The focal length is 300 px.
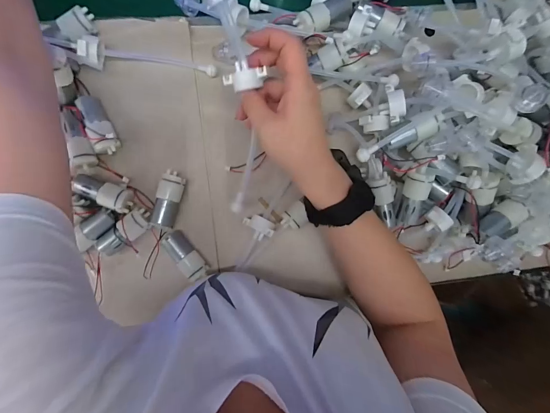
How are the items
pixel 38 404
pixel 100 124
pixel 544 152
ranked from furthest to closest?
pixel 100 124
pixel 544 152
pixel 38 404

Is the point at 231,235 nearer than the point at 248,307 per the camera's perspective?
No

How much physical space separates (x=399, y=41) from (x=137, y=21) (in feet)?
0.98

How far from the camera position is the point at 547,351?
924 mm

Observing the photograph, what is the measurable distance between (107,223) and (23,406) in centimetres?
21.1

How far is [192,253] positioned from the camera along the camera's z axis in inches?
13.18

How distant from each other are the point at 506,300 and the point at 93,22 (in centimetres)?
128.4

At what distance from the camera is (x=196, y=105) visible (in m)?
0.35

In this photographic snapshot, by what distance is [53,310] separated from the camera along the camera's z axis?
16.4 cm

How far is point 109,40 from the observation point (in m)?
0.33

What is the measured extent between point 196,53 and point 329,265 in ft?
0.96

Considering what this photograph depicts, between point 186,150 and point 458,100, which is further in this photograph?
point 186,150

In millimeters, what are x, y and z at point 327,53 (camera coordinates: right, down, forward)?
(56, -163, 320)

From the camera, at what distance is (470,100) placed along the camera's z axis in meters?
0.29

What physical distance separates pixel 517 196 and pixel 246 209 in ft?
0.93

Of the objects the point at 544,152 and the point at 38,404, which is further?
the point at 544,152

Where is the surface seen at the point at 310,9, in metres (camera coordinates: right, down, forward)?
(0.038, -0.208, 0.317)

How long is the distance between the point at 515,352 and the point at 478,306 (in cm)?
17.3

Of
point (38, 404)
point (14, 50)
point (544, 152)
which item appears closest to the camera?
point (38, 404)

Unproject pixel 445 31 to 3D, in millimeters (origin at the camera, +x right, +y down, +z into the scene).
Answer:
(205, -210, 359)

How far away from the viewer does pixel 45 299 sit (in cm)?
16.5

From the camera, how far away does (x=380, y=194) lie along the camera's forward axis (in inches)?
12.99

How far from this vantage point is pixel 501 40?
0.28 metres
